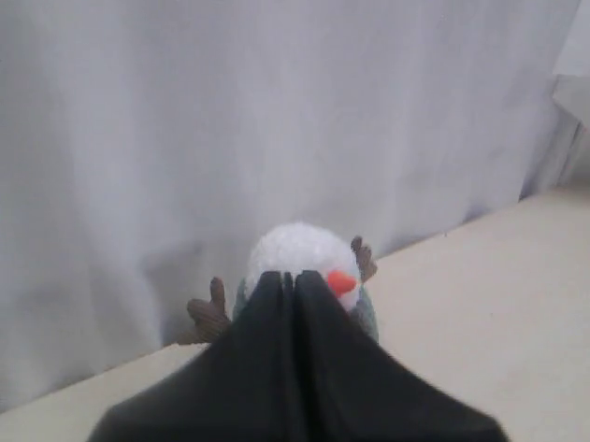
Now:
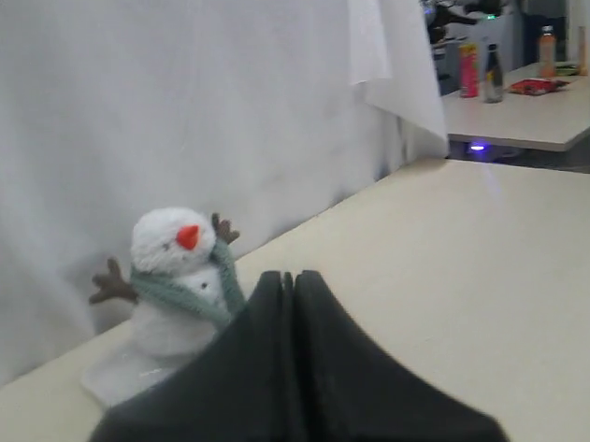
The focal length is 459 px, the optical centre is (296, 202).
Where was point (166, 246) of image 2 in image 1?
hidden
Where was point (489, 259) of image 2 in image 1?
out of view
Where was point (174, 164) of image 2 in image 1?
[310, 148]
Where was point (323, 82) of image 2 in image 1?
[515, 66]
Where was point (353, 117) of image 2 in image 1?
[528, 116]
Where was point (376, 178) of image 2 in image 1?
[520, 197]
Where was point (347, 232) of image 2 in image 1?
[492, 277]
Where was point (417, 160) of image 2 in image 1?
[573, 182]
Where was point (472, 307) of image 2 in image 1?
out of view
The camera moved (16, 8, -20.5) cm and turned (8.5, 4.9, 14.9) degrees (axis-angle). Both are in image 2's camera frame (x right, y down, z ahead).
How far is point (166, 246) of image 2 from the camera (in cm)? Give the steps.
In image 1: hidden, so can't triangulate
Estimated depth ≈ 56.4 cm
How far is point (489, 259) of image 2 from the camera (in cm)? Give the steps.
In image 1: out of view, so can't triangulate
Estimated depth ≈ 71.8 cm
